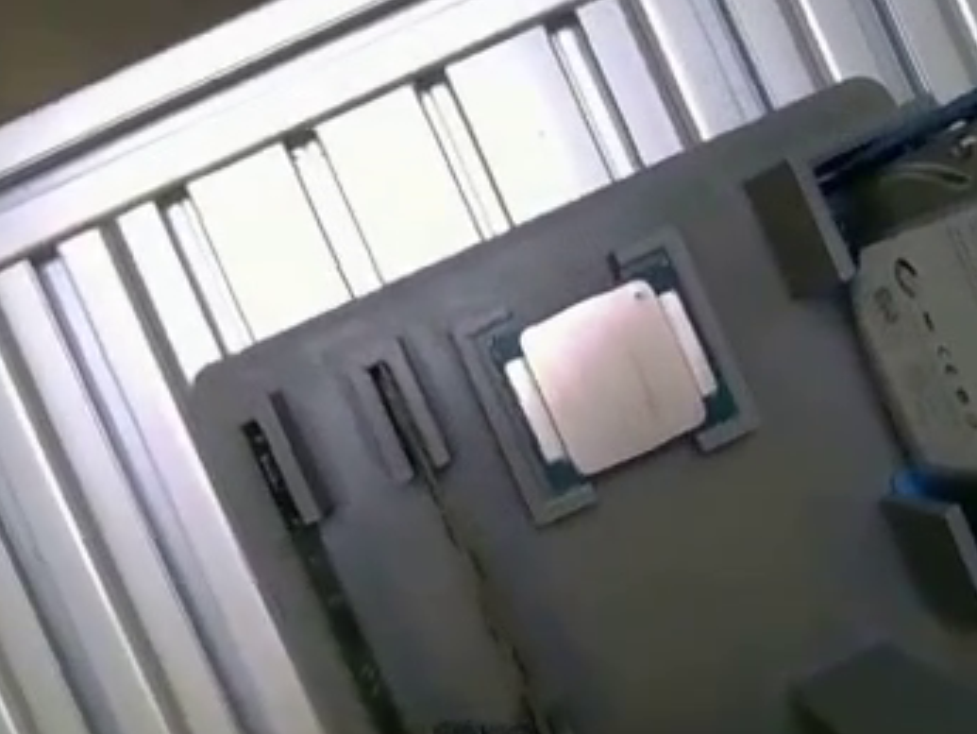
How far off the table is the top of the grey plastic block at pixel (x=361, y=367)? Approx. 3.4 centimeters
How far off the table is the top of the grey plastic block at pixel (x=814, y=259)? Approx. 4.9 centimeters
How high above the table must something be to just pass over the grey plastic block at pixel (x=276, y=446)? Approx. 3.2 centimeters
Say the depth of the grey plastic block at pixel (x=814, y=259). Approx. 27.4 centimeters
